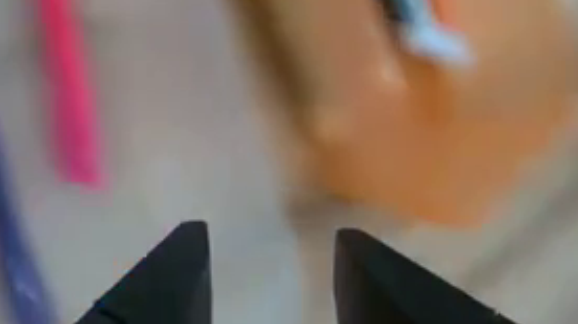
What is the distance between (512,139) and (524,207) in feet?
0.387

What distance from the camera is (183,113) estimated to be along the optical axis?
266 millimetres

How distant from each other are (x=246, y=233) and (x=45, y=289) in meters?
0.089

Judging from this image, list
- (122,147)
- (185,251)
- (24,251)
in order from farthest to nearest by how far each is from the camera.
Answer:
(122,147) > (24,251) > (185,251)

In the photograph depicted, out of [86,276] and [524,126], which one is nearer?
[86,276]

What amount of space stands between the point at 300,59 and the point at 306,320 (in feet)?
0.387

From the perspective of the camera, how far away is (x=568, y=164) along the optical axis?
0.466 metres

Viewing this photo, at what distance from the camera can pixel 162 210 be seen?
0.855 feet

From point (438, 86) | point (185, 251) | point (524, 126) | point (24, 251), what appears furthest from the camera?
point (438, 86)

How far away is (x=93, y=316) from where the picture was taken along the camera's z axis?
0.238ft

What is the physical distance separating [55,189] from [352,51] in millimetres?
139

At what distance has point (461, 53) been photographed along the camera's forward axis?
0.355 m

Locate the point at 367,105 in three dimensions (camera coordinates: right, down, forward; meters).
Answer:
(0.034, -0.025, 0.304)

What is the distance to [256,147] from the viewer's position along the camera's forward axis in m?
0.291

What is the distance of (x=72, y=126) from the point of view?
0.763ft

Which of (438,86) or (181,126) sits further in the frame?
(438,86)

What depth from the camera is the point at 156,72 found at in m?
0.258

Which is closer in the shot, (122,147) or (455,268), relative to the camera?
(122,147)

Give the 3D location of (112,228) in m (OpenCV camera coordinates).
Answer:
(-0.066, 0.025, 0.246)

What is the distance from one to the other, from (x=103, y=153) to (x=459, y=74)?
20.1 cm

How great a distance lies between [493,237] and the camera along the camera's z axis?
0.409 metres

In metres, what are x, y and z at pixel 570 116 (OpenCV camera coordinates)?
(0.130, -0.022, 0.330)

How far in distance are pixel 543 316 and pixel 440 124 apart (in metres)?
0.163
